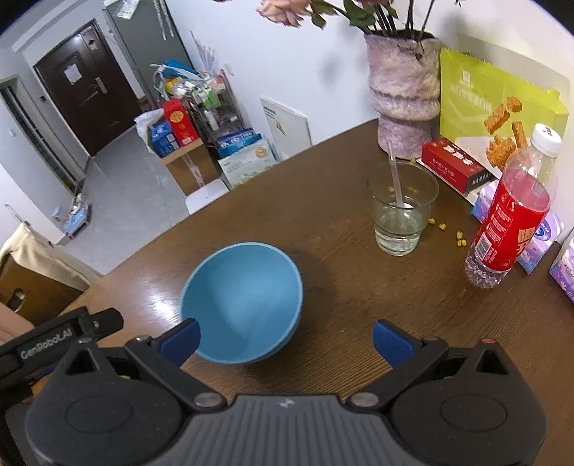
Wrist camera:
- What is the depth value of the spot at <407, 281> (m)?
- 0.325 meters.
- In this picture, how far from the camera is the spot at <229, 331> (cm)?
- 33.7 centimeters.
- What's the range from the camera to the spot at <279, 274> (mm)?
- 327 millimeters.
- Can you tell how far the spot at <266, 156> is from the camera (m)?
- 1.456 meters.
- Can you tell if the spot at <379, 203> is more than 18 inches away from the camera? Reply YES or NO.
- NO.
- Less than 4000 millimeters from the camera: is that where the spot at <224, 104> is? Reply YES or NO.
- YES.
